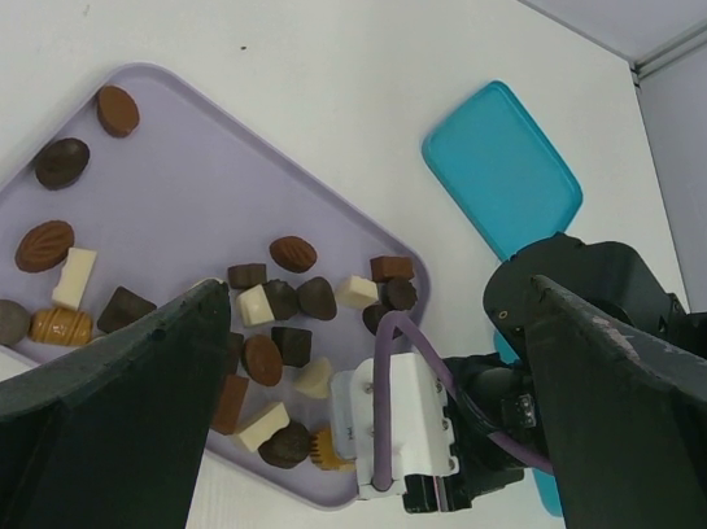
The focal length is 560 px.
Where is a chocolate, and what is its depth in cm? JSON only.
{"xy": [47, 243], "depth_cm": 33.1}
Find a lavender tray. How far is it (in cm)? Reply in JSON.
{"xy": [188, 195], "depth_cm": 40.5}
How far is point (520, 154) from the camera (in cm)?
65.3
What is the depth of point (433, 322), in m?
0.500
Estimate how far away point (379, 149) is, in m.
0.531
